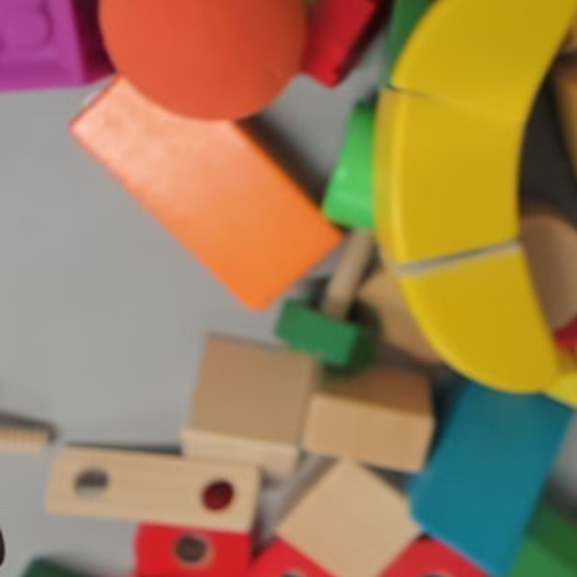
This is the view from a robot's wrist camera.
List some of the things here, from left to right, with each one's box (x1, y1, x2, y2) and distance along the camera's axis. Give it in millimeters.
- wooden strip with holes: [45, 446, 261, 532]; 388 mm
- orange rectangular block: [72, 79, 341, 310]; 333 mm

